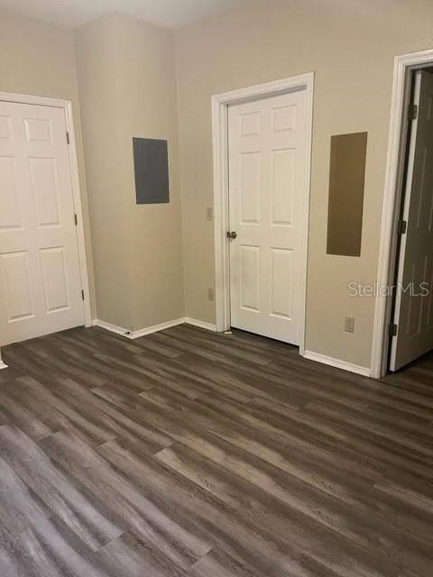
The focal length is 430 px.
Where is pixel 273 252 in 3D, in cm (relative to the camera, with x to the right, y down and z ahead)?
(48, -30, 359)

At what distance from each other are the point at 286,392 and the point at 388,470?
888mm

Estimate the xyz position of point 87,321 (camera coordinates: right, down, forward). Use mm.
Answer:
(-1280, 328, 4250)

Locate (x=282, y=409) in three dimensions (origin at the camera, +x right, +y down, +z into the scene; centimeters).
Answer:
(41, 76, 266)

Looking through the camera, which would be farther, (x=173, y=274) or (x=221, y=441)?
(x=173, y=274)

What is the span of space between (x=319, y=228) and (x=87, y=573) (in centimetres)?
248

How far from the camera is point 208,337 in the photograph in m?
3.93

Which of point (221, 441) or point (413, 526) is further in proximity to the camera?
point (221, 441)

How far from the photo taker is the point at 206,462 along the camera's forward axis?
2.16m

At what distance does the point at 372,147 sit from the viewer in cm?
276

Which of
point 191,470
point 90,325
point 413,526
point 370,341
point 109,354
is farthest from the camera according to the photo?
point 90,325

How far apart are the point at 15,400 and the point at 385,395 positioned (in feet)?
8.00

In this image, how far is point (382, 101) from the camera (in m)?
2.66

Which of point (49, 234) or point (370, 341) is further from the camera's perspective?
point (49, 234)

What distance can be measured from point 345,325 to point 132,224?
197 centimetres

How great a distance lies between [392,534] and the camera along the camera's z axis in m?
1.71

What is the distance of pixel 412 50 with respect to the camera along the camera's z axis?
2.48m

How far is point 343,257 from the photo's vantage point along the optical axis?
9.95 ft

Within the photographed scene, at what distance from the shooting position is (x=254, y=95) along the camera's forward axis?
3.31 meters

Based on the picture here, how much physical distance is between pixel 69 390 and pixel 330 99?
8.77 ft

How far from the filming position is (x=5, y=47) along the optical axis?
3375 millimetres

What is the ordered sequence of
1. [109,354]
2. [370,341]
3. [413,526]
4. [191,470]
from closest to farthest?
[413,526] < [191,470] < [370,341] < [109,354]

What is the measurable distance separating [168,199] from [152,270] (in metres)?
0.67
